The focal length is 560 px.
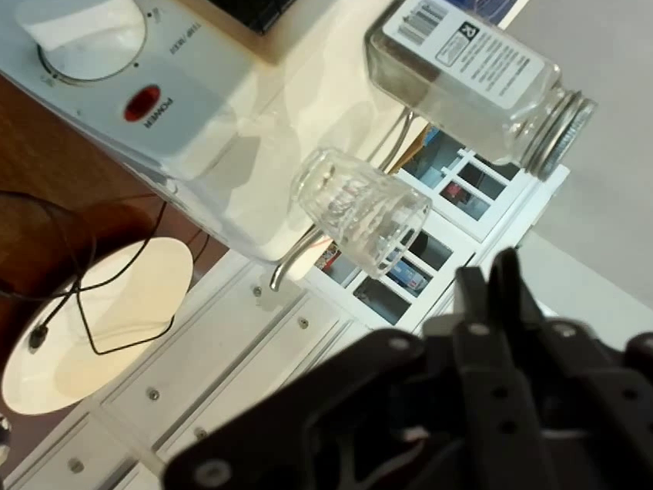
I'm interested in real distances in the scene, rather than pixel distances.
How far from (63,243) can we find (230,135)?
35.0 cm

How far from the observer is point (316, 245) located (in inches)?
15.40

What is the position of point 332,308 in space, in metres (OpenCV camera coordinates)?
(0.021, 0.201, 1.795)

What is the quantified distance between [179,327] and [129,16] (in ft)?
5.149

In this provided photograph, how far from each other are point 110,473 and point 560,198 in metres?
1.873

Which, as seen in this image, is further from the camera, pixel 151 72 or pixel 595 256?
pixel 595 256

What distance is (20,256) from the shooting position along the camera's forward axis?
19.14 inches

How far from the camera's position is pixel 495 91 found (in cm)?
24.0

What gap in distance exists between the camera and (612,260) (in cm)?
229.5

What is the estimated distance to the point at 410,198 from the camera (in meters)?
0.287

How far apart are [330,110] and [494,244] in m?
1.833

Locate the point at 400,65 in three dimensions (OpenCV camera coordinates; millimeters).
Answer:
(35, -83, 260)

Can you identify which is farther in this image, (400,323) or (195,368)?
(400,323)

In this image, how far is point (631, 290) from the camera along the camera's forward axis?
2329mm

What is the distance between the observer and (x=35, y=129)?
420 mm

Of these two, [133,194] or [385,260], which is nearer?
[385,260]

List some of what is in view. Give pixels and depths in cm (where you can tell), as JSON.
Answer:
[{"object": "white toaster oven", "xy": [185, 96], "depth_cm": 21.6}, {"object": "square glass jar", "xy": [451, 88]}, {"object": "clear glass", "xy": [356, 209]}]

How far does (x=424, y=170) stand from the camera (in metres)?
2.180
